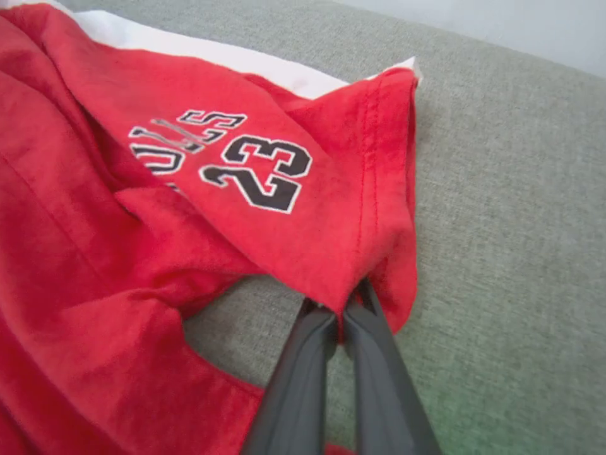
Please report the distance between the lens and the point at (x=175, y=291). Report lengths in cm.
11.0

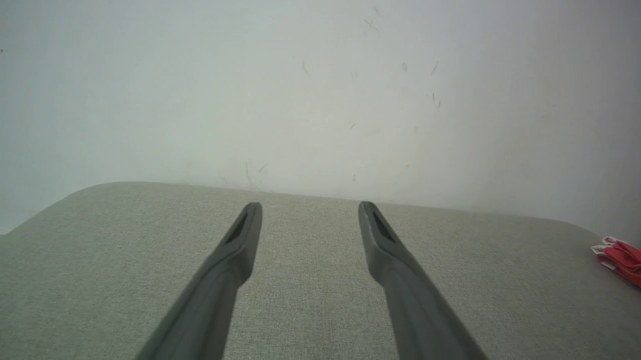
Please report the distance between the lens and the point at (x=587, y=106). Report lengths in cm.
53.9

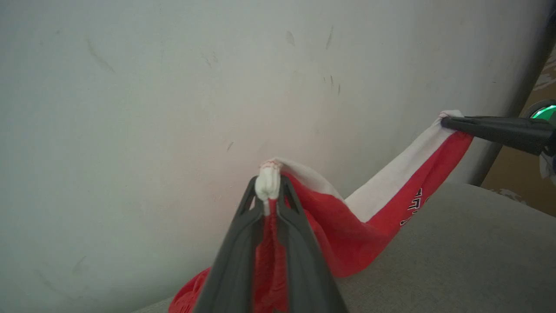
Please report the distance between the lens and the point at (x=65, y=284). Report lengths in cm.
23.0

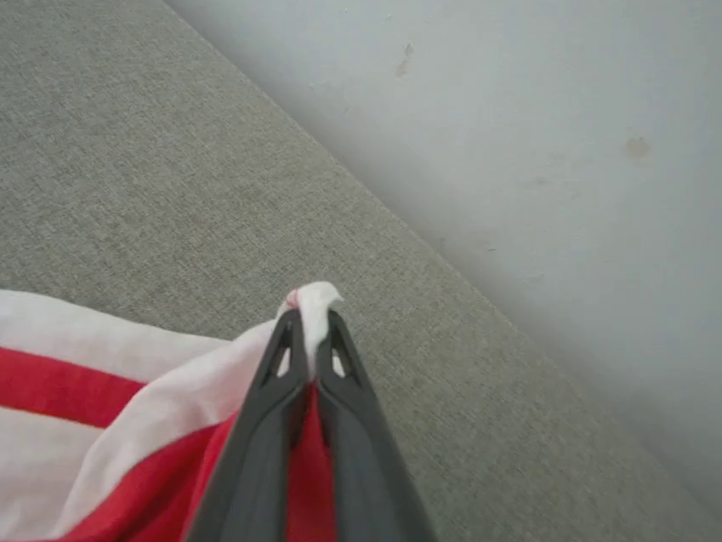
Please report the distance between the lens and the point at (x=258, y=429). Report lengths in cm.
6.7

